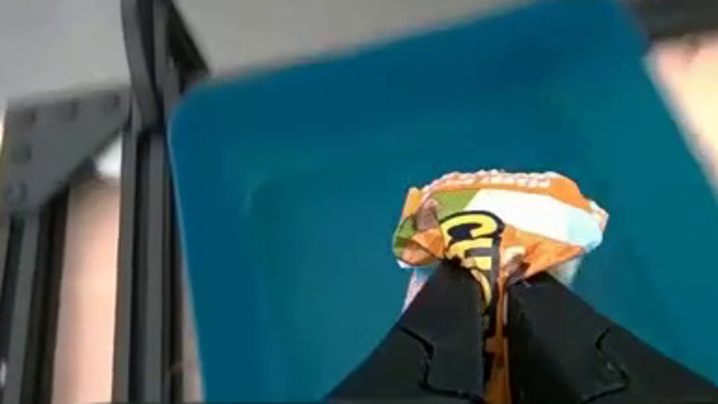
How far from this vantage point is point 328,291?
0.919 ft

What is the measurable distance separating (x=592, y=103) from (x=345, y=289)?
0.147 m

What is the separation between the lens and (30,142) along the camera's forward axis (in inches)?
12.11

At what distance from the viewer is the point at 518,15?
25.1 centimetres

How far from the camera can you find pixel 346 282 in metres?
0.280

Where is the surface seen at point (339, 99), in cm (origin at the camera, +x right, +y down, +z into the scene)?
(-0.8, -4.7, 27.5)

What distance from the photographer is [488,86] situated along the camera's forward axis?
288mm

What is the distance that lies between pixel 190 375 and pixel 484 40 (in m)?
0.193

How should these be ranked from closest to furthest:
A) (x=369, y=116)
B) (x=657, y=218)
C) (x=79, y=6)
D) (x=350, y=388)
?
(x=350, y=388), (x=657, y=218), (x=369, y=116), (x=79, y=6)

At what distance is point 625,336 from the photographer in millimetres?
70

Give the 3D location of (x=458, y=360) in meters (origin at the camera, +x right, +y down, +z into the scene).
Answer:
(0.011, 0.017, 0.067)

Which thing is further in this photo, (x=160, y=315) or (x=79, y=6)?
(x=79, y=6)

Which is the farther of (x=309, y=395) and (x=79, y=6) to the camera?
(x=79, y=6)

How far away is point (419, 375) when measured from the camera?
0.209ft

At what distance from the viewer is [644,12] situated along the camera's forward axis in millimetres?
297

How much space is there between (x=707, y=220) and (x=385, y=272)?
137 millimetres

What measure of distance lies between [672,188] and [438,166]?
109mm

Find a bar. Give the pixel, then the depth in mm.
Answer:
(499, 235), 102 mm
